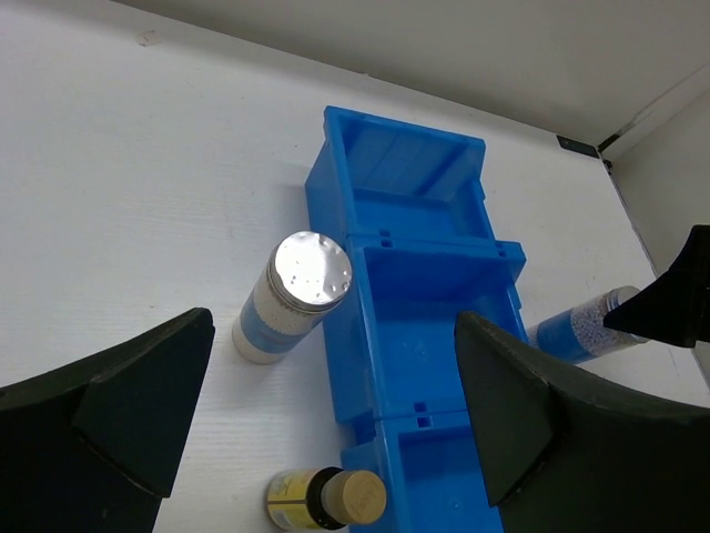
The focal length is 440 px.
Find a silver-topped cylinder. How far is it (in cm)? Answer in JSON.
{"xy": [306, 277], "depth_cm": 29.6}
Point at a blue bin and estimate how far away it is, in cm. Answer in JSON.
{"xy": [388, 178], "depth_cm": 54.6}
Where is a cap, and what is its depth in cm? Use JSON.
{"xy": [356, 494], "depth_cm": 24.3}
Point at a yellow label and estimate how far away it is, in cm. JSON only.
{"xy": [286, 493], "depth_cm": 31.1}
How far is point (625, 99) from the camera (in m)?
0.800
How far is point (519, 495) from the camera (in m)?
0.091
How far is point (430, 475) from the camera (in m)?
0.423
